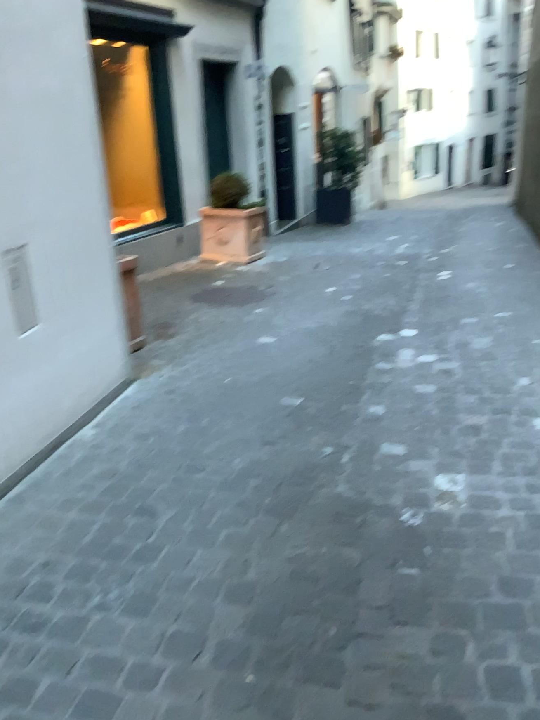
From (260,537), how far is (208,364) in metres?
1.79

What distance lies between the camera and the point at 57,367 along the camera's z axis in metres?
2.76

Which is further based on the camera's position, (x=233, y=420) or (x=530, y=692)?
(x=233, y=420)

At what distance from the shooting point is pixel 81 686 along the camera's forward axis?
61.1 inches

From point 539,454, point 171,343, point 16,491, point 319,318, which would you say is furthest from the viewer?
point 319,318

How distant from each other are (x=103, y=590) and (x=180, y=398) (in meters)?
1.49

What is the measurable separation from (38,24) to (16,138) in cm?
52

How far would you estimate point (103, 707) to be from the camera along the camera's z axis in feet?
4.91

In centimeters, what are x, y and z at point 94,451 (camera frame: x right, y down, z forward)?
(-72, 37, 272)

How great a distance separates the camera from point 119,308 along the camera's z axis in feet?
11.9

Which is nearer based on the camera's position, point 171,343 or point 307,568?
point 307,568

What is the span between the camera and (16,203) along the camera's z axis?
2.44 meters

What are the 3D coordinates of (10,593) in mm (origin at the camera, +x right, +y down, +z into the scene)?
(-728, 655, 1874)

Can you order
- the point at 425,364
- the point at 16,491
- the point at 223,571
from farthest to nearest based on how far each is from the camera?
the point at 425,364 → the point at 16,491 → the point at 223,571

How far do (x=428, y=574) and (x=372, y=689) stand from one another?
0.47 meters

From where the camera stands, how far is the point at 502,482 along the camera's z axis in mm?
2419

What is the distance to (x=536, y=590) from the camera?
1.83 m

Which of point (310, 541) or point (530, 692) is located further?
point (310, 541)

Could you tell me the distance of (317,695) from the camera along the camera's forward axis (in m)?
1.52

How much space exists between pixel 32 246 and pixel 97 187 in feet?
2.15

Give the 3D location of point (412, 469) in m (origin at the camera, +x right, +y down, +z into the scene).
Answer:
(0.55, 0.42, 2.55)

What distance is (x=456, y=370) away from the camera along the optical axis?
358cm

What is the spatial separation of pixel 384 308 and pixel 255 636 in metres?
3.48
